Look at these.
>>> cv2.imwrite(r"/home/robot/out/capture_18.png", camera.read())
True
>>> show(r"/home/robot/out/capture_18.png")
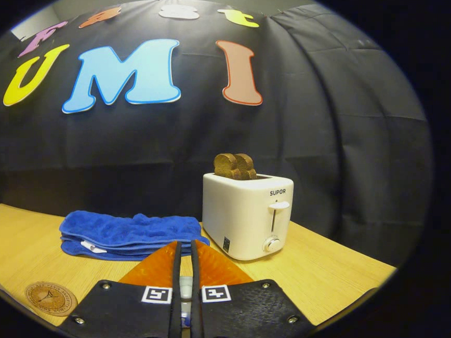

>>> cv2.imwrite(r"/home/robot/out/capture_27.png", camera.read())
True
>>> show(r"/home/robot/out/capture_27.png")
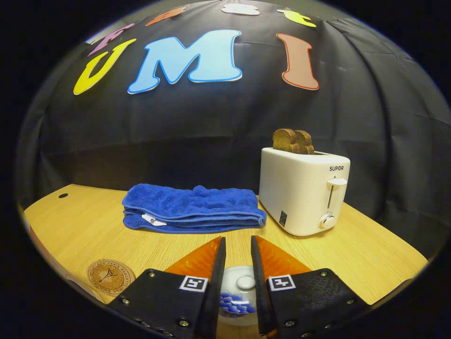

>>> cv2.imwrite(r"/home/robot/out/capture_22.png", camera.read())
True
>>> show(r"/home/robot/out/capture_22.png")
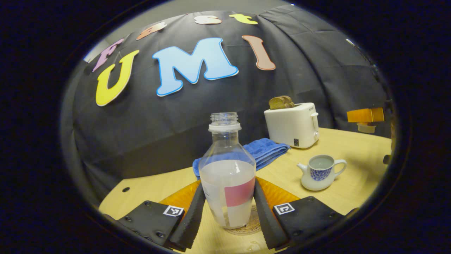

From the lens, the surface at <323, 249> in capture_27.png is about 18 centimeters away.
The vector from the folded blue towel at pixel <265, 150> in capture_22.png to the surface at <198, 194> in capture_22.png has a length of 34 centimeters.
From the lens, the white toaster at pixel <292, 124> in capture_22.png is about 35 centimeters away.
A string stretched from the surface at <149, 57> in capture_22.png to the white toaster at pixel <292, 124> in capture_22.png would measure 77 centimeters.
